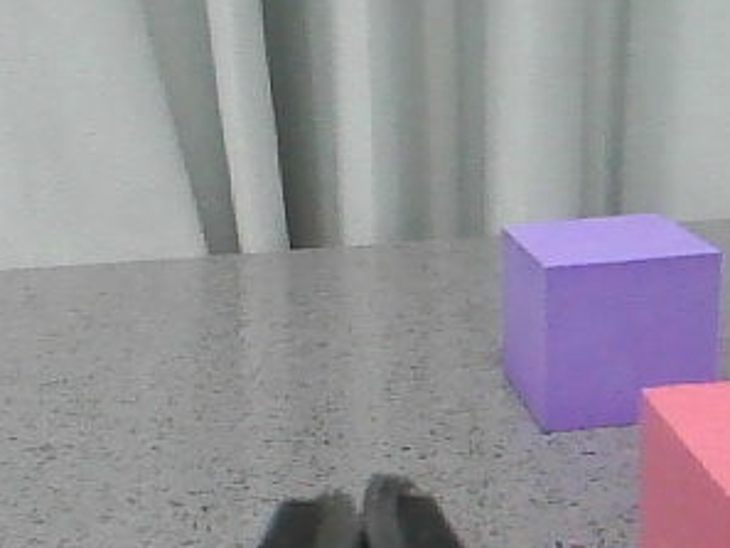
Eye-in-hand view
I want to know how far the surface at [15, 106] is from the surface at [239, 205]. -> About 12.7 cm.
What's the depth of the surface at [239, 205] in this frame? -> About 66.3 cm.
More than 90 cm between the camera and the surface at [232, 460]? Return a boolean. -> False
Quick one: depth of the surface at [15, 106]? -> About 63.0 cm.
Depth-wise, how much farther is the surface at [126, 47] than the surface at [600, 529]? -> About 28.0 cm.
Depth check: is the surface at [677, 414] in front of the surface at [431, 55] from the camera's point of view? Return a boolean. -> True
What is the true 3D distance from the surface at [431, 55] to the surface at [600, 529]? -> About 37.7 cm.
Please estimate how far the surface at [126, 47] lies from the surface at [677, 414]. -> About 42.6 cm.
